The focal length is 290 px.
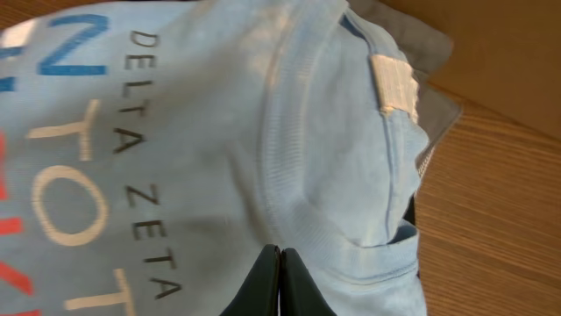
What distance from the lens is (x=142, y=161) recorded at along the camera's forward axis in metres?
0.14

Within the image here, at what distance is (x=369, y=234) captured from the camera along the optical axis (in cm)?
14.5

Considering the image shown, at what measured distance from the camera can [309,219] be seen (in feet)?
0.44

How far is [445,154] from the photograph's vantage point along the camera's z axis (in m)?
0.32

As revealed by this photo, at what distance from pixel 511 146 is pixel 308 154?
32.6cm

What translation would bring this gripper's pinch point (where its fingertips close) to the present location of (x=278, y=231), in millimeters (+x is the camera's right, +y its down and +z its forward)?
(-1, 1, 39)

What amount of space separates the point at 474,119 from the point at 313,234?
294mm

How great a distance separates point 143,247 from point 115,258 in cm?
1.4

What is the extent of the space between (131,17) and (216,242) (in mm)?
130

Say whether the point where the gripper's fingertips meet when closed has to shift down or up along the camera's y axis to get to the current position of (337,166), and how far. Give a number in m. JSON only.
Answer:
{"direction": "up", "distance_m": 0.030}

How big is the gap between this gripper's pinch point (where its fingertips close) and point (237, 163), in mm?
55

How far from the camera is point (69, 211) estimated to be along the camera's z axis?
0.434ft

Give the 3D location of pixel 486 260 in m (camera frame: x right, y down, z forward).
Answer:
(0.224, 0.112, 0.310)

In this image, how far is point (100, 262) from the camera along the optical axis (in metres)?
0.14

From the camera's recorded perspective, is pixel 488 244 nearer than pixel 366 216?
No

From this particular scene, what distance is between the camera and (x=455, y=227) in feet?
1.01

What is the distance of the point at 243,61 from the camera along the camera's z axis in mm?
138

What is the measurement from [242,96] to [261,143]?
0.081ft

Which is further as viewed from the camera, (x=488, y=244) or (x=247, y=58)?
(x=488, y=244)

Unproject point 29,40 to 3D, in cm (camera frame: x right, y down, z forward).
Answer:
(-13.4, -6.2, 14.9)

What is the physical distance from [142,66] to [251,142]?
69 millimetres

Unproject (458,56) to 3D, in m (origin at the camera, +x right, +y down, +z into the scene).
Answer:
(0.166, -0.096, 0.265)

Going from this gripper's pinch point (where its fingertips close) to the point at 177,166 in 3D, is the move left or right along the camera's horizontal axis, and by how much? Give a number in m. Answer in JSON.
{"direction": "left", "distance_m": 0.049}

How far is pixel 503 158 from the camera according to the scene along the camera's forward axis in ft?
1.08
